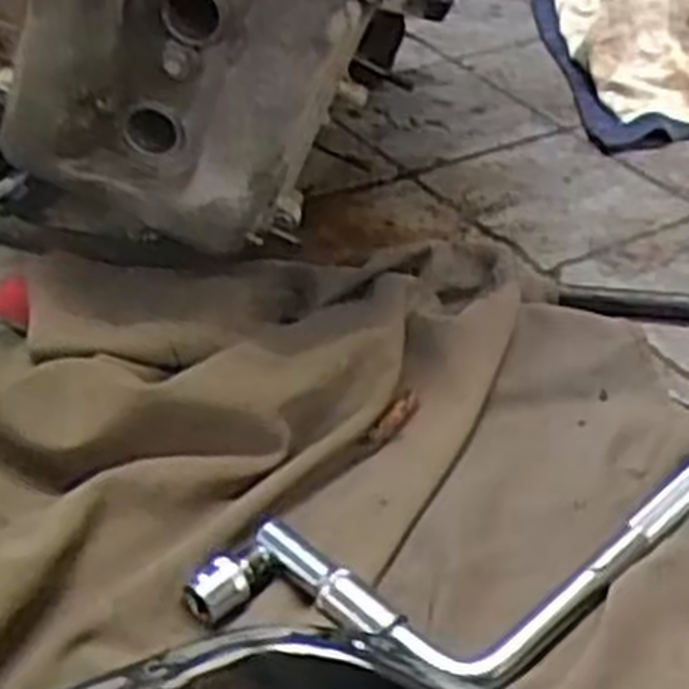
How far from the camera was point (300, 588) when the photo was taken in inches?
20.26

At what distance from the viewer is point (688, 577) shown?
526 millimetres

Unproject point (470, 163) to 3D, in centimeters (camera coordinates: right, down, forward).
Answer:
(9.0, -12.9, 84.0)

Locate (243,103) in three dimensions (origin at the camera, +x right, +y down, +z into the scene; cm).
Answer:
(-4.8, -11.6, 57.4)

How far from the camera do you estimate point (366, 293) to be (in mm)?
652

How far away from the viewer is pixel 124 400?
0.546 metres

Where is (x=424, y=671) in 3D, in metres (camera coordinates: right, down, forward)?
(0.026, 0.109, 0.384)

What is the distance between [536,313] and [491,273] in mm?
44

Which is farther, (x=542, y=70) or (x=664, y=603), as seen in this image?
(x=542, y=70)

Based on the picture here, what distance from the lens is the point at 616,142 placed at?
0.849 meters

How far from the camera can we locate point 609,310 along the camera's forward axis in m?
0.688

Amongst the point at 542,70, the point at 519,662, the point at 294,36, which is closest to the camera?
the point at 519,662

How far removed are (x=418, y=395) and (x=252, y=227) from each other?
0.125m

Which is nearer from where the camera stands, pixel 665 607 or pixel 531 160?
pixel 665 607

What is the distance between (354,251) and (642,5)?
0.344 metres

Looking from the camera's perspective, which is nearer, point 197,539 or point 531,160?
point 197,539

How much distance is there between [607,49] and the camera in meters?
0.898

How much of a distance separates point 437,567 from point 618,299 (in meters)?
0.250

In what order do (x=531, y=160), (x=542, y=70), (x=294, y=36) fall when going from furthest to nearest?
1. (x=542, y=70)
2. (x=531, y=160)
3. (x=294, y=36)

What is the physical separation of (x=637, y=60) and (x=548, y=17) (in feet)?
0.423

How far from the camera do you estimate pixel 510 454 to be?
23.77 inches

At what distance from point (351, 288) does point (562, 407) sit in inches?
5.28

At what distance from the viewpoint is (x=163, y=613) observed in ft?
1.650
